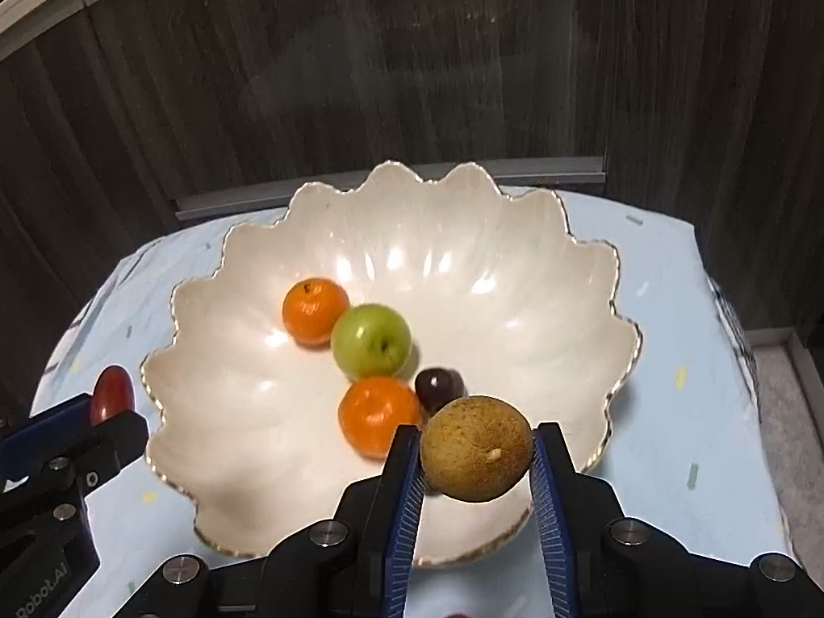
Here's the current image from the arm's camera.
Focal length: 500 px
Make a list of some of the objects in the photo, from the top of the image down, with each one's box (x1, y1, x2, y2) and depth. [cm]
1. white scalloped bowl: [142, 162, 641, 566], 34.6 cm
2. green apple: [331, 303, 412, 379], 28.4 cm
3. dark purple fruit: [414, 367, 466, 415], 27.6 cm

